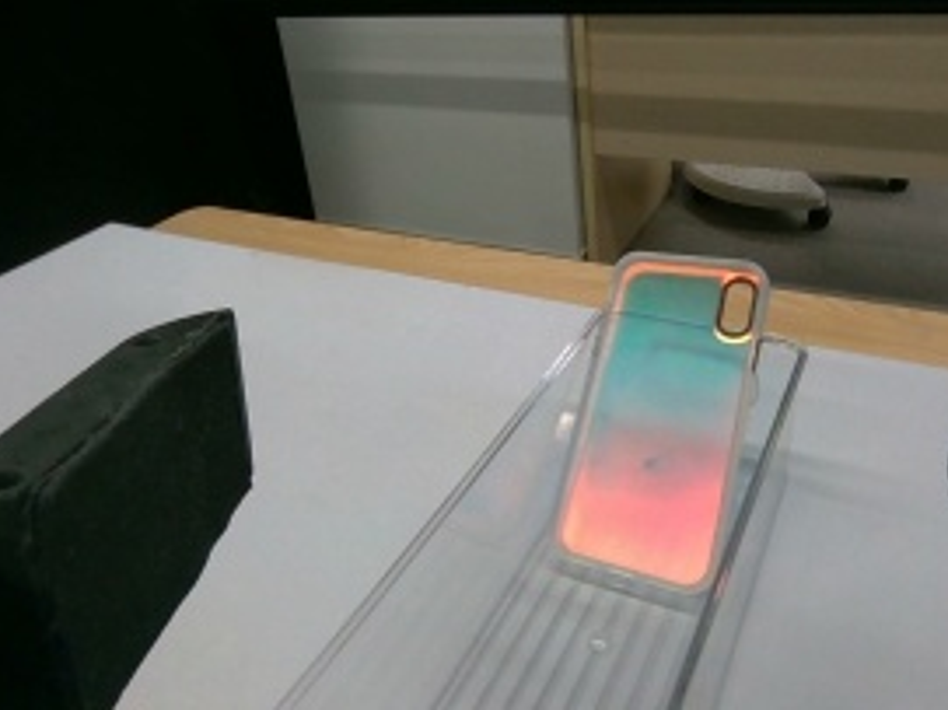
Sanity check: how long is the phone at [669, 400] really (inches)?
approx. 5.6 in

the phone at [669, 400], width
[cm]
approx. 6.9 cm

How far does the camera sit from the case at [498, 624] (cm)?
approx. 30.3 cm

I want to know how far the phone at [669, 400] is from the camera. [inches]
approx. 13.2 in

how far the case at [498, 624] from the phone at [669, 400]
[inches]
approx. 4.6 in

